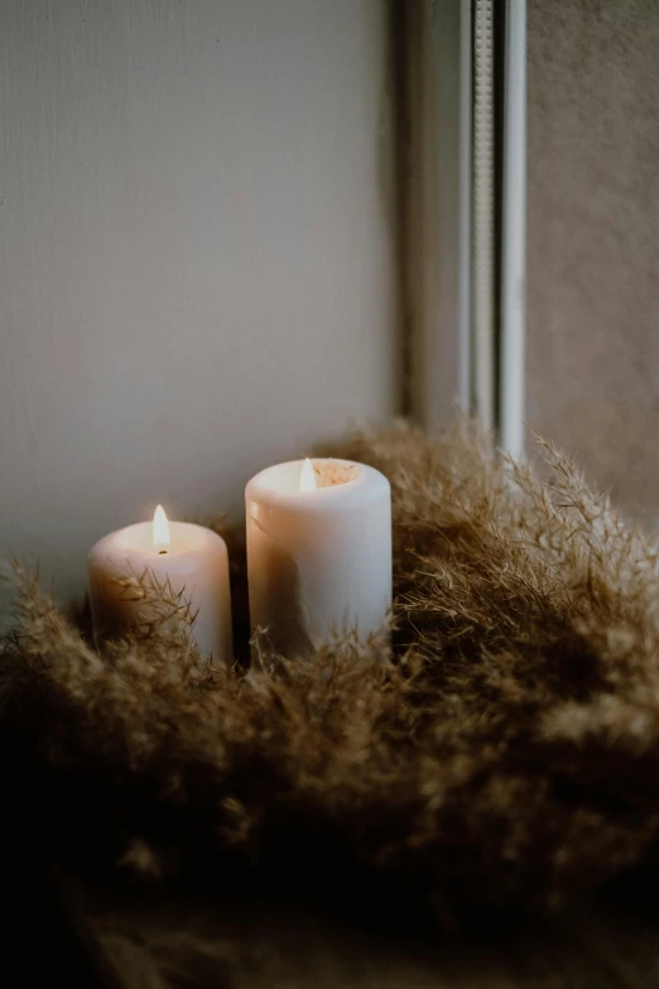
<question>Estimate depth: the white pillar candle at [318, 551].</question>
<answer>67.9 centimetres</answer>
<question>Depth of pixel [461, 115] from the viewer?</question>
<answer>81.4 centimetres</answer>
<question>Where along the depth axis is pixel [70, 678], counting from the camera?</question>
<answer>61.6 centimetres</answer>
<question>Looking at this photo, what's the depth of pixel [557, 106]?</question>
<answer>81.1 centimetres</answer>
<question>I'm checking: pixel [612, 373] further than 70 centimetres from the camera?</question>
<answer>yep</answer>
